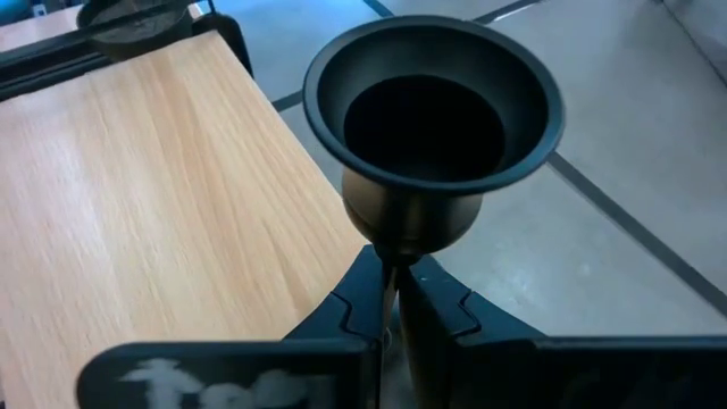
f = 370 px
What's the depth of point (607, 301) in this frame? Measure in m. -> Roughly 1.177 metres
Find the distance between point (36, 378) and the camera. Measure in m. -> Roughly 0.182 metres
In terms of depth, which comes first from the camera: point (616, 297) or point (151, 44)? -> Point (151, 44)
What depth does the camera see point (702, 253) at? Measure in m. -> Roughly 1.275 metres
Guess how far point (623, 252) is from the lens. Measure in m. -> Roughly 1.271 metres
